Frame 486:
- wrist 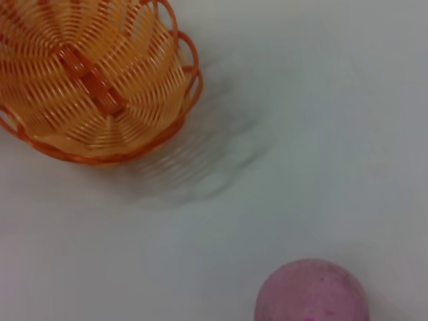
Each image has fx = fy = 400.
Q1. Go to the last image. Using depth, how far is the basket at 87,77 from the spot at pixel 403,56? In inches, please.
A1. 8.9 inches

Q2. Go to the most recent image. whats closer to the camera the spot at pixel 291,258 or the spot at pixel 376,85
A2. the spot at pixel 291,258

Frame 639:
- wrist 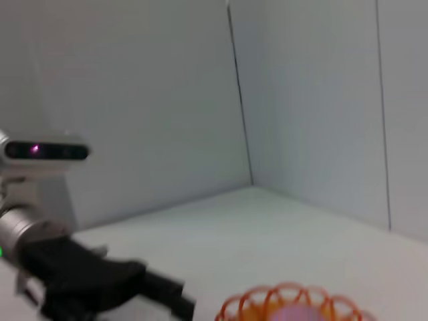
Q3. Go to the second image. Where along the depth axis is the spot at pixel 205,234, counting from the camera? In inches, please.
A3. 28.1 inches

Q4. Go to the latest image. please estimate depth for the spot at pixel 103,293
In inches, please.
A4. 13.2 inches

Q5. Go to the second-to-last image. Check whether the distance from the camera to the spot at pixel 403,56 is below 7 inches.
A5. no

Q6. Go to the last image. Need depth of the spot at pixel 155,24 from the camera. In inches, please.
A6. 33.7 inches

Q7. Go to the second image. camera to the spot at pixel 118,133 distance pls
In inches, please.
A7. 33.8 inches

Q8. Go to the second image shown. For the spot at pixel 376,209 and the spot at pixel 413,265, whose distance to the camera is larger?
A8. the spot at pixel 376,209

